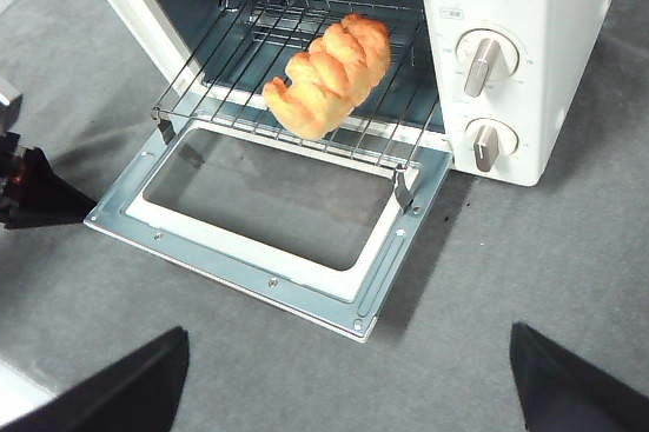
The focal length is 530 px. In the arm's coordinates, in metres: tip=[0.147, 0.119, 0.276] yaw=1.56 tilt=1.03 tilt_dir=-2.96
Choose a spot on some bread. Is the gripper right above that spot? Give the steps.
Bread: at (345, 62)
Where the gripper would land: below the picture
Gap right in the picture ≈ -0.044 m
Gap up in the picture ≈ 0.268 m
Picture right, in the arm's axes = (cos(yaw), sin(yaw)) = (cos(1.56), sin(1.56)) = (0.011, 1.000)
Picture up, in the arm's axes = (-sin(yaw), cos(yaw)) = (-1.000, 0.011)
Move = gap right · picture right + gap up · picture up = -0.044 · (0.011, 1.000) + 0.268 · (-1.000, 0.011) = (-0.268, -0.041) m
Goal = tip + move = (0.147, 0.119) + (-0.268, -0.041) = (-0.121, 0.078) m
Distance to move = √((-0.268)² + (-0.041)²) = 0.271 m
Lined up (within 0.02 m)? 0.271 ≥ 0.02, so no
